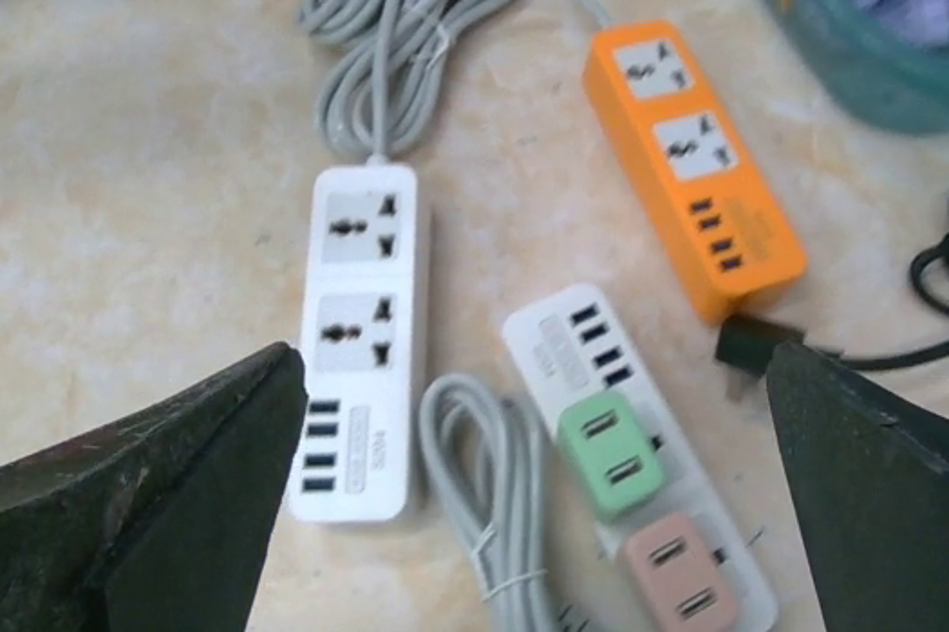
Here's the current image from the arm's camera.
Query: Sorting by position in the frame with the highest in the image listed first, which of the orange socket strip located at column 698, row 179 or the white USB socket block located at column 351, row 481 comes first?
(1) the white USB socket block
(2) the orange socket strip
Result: (2) the orange socket strip
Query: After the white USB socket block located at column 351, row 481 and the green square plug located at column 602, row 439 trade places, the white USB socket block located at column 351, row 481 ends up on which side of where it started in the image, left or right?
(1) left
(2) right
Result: (2) right
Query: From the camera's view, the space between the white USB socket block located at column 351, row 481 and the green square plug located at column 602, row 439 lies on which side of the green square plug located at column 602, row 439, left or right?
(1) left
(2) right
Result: (1) left
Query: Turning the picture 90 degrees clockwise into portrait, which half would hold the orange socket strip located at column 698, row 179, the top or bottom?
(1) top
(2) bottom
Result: (2) bottom
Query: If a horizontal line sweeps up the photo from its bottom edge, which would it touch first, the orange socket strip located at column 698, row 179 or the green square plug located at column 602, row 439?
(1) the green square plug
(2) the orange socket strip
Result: (1) the green square plug
